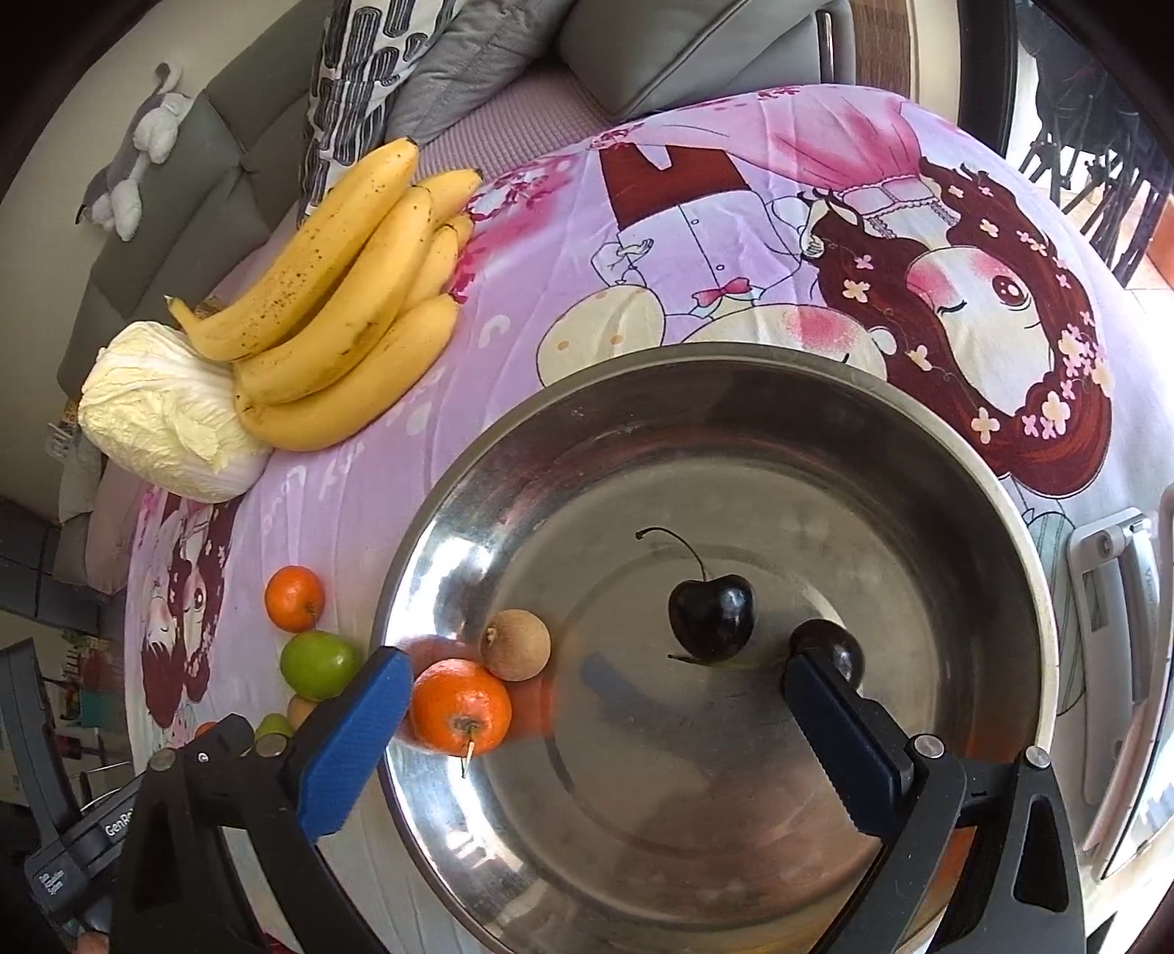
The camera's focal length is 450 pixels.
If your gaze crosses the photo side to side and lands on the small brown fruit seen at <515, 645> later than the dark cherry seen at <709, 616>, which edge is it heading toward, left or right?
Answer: Left
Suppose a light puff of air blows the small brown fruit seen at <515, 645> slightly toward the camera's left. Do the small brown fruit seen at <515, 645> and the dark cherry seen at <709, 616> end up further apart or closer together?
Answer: Further apart
